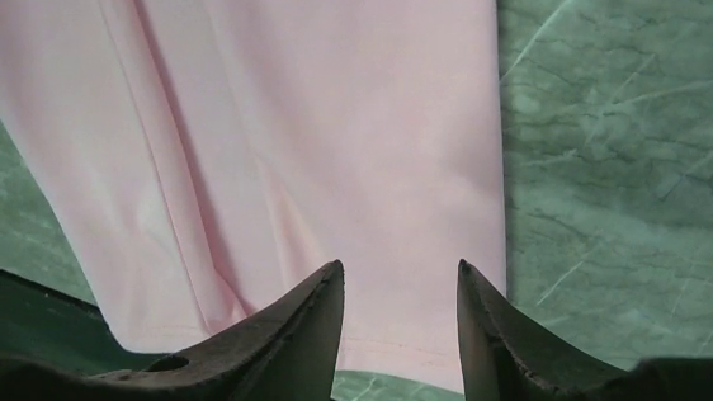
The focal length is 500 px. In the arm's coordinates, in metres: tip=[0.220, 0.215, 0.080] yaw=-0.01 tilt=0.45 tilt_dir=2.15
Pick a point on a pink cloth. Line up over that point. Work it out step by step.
Pink cloth: pixel (249, 99)
Going straight down, the gripper lands at: (447, 180)
Gap right in the picture ≈ -0.086 m
Gap up in the picture ≈ 0.028 m
Picture right, in the arm's axes = (cos(yaw), sin(yaw)) = (cos(-0.01), sin(-0.01)) = (1.000, -0.010)
Picture up, in the arm's axes = (-sin(yaw), cos(yaw)) = (0.010, 1.000)
Move = gap right × picture right + gap up × picture up = -0.086 × (1.000, -0.010) + 0.028 × (0.010, 1.000) = (-0.086, 0.029) m
Target = tip + move = (0.220, 0.215) + (-0.086, 0.029) = (0.134, 0.244) m
Length of the move = √((-0.086)² + 0.029²) = 0.091 m
Lined up before moving (within 0.02 m)? 0.091 ≥ 0.02, so no
